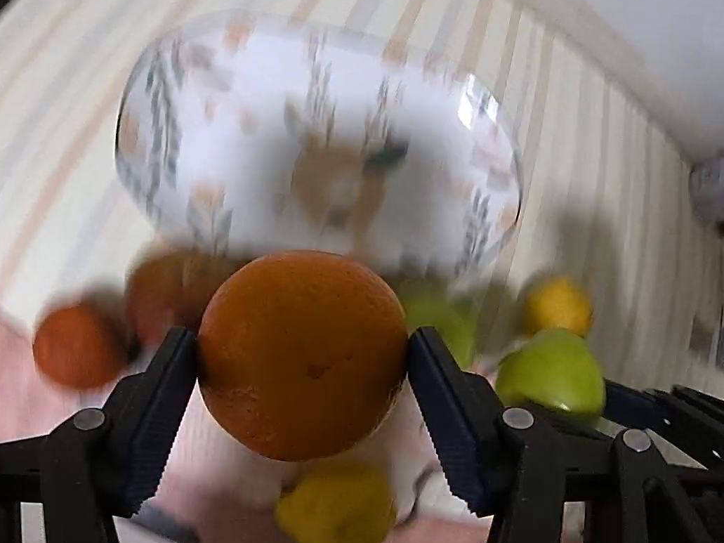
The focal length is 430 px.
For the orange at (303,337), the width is 55 millimeters.
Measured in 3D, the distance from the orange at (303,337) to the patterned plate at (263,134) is 198 millimeters.
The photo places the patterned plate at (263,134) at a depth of 280 millimeters.
